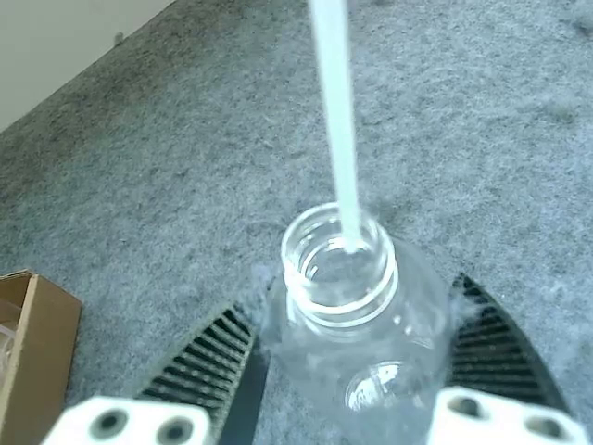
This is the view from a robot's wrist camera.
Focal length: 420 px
How far would I have to move to get from the surface at 471,185 to the surface at 362,19 in a straight line? I need it in inches. Leave out the unit.
8
How far would I have to move to get from the surface at 511,178 to the surface at 218,44 in a straight line? I need it in inches. Leave out the unit.
11
How far would I have to move to get from the surface at 493,224 to the surface at 194,383 in a straight line? I need it in inches. Leave out the unit.
8
what depth is the surface at 471,185 at
I need it in inches. Leave out the unit.
10
Compute the depth of the surface at 538,332 in camera coordinates. I need it in inches. Leave out the unit.
8
